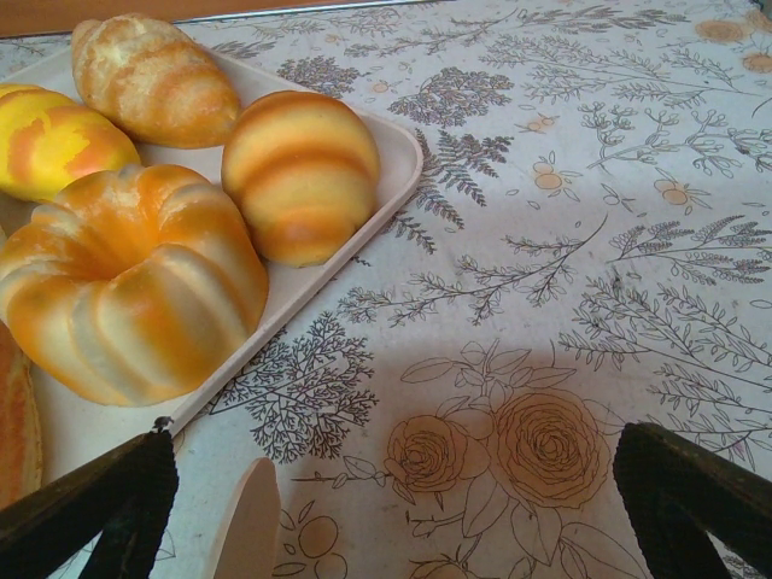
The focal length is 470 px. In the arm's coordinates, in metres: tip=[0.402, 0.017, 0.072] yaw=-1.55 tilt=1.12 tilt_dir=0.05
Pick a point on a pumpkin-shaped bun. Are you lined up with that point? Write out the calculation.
Pumpkin-shaped bun: pixel (135, 280)
Spot straight below the gripper: (407, 520)
Offset right in the picture ≈ -0.082 m
Offset up in the picture ≈ 0.060 m
Picture right, in the arm's axes = (cos(yaw), sin(yaw)) = (cos(-1.55), sin(-1.55)) = (0.021, -1.000)
Picture up, in the arm's axes = (-sin(yaw), cos(yaw)) = (1.000, 0.021)
Move = offset right × picture right + offset up × picture up = -0.082 × (0.021, -1.000) + 0.060 × (1.000, 0.021) = (0.058, 0.083) m
New position = tip + move = (0.402, 0.017) + (0.058, 0.083) = (0.460, 0.100) m
Distance to move = √(0.058² + 0.083²) = 0.101 m
Lined up (within 0.02 m)? 0.101 ≥ 0.02, so no
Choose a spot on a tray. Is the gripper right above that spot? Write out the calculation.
Tray: pixel (81, 428)
Spot straight below the gripper: (407, 520)
Offset right in the picture ≈ -0.116 m
Offset up in the picture ≈ 0.030 m
Picture right, in the arm's axes = (cos(yaw), sin(yaw)) = (cos(-1.55), sin(-1.55)) = (0.021, -1.000)
Picture up, in the arm's axes = (-sin(yaw), cos(yaw)) = (1.000, 0.021)
Move = offset right × picture right + offset up × picture up = -0.116 × (0.021, -1.000) + 0.030 × (1.000, 0.021) = (0.028, 0.117) m
New position = tip + move = (0.402, 0.017) + (0.028, 0.117) = (0.430, 0.134) m
Distance to move = √(0.028² + 0.117²) = 0.120 m
Lined up (within 0.02 m)? 0.120 ≥ 0.02, so no
